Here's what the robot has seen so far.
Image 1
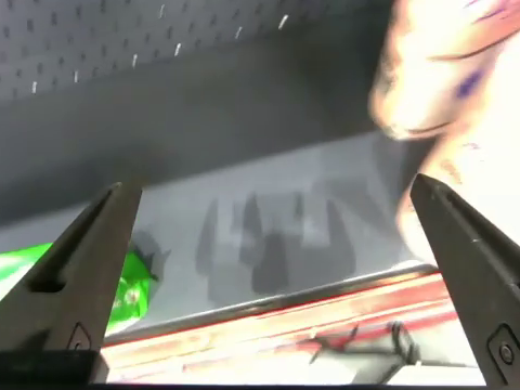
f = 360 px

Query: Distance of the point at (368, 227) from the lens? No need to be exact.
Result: 12 inches
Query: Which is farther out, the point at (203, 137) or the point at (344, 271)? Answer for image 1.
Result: The point at (203, 137)
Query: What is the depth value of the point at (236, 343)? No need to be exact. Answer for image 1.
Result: 12 inches
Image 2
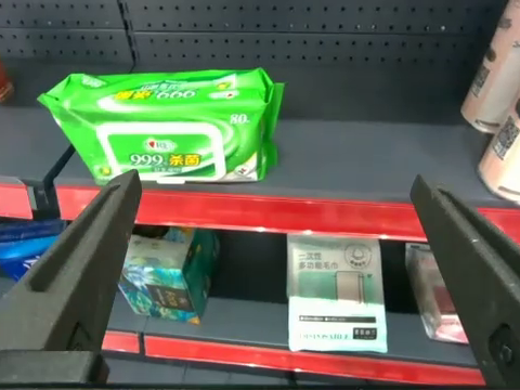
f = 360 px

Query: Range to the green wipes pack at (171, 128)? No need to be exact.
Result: 12 inches
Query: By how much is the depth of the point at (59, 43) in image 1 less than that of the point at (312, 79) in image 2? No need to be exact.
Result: 7 inches
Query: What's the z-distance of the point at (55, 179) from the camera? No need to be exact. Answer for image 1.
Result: 15 inches
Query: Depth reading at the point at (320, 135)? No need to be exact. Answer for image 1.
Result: 14 inches
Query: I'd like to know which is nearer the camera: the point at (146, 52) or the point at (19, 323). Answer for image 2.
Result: The point at (19, 323)
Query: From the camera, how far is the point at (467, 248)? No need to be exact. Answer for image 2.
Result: 4 inches
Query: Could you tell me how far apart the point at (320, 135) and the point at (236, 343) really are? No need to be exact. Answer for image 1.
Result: 8 inches
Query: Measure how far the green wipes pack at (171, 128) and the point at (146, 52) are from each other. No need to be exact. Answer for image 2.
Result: 13 inches
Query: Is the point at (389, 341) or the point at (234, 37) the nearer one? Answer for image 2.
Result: The point at (234, 37)
